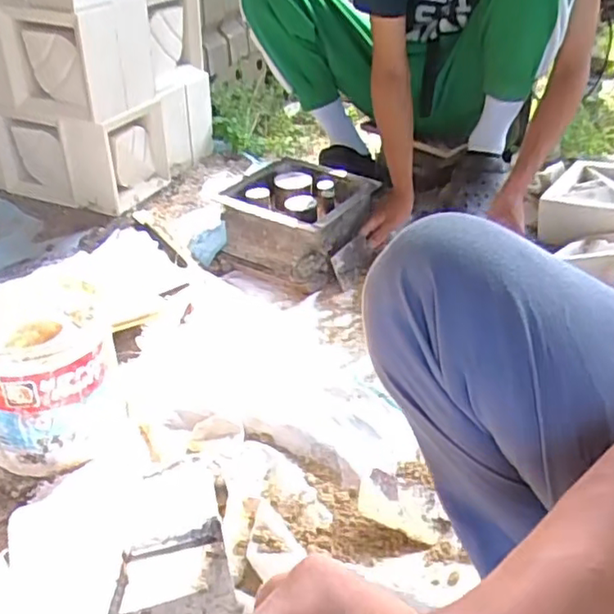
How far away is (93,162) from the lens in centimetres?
123.8

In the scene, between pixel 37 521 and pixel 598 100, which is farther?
pixel 598 100

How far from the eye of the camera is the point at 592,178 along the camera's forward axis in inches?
53.15

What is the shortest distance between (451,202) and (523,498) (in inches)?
40.56

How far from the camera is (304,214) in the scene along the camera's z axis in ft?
3.764

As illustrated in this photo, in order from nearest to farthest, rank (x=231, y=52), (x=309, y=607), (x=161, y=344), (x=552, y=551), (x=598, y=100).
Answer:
1. (x=309, y=607)
2. (x=552, y=551)
3. (x=161, y=344)
4. (x=231, y=52)
5. (x=598, y=100)

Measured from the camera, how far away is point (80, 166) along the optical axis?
1266 mm

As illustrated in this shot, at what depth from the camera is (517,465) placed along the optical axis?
1.361 feet

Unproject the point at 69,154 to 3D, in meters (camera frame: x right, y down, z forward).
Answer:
(-0.469, -0.302, 1.259)

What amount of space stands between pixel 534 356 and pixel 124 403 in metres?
0.639

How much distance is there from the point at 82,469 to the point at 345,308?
0.523 m

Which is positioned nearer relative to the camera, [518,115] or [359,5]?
[359,5]

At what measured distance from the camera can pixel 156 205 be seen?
4.426 feet

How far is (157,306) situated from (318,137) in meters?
0.829

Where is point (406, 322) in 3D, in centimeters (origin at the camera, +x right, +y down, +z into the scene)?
(6.5, 1.0, 41.8)

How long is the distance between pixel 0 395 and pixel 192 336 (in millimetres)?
350

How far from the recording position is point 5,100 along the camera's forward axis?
48.67 inches

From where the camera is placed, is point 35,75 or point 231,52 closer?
point 35,75

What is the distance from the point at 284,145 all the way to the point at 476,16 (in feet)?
1.863

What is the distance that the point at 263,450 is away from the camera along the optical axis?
0.841m

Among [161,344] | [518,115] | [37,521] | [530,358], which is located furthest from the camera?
[518,115]

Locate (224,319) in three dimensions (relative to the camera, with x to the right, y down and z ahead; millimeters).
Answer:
(-138, 21, 1067)

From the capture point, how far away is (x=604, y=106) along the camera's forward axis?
6.750 ft
